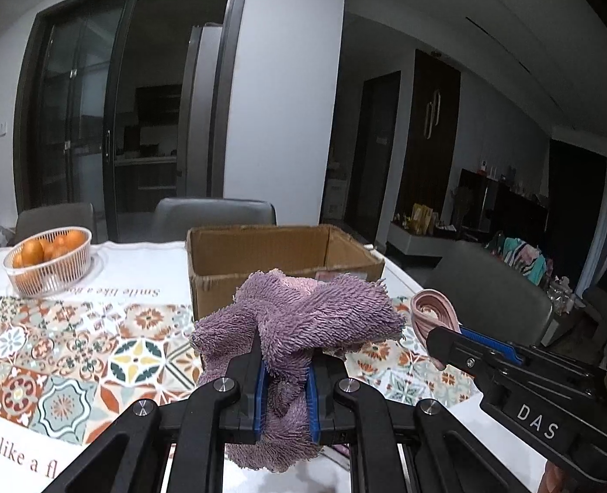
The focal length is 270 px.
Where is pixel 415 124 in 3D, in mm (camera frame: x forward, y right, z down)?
(2294, 1115, -1226)

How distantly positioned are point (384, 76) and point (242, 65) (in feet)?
7.387

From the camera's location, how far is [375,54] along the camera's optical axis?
102.24 inches

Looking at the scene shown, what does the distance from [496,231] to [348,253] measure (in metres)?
3.646

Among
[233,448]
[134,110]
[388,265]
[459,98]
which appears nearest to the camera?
[233,448]

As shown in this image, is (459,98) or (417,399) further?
(459,98)

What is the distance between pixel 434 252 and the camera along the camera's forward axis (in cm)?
244.1

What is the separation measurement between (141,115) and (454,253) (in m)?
3.737

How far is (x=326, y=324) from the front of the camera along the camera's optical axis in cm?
9.0

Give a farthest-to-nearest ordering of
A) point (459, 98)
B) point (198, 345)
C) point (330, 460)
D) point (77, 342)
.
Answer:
point (459, 98) → point (77, 342) → point (330, 460) → point (198, 345)

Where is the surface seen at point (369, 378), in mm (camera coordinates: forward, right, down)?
(329, 94, 181)

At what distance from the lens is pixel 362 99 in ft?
10.462

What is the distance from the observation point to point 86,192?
1.330m

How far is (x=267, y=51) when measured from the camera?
117.6 centimetres

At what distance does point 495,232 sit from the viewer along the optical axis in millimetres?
2965

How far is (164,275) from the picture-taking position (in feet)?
1.669

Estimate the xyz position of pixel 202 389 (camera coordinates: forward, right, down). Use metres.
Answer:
(0.069, -0.030, 0.043)

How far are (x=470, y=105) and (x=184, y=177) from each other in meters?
3.078

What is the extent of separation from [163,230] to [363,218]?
2921 millimetres

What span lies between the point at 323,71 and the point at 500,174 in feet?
9.571

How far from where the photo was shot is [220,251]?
14.96 inches

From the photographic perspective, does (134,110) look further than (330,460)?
Yes

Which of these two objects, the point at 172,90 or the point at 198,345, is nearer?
the point at 198,345
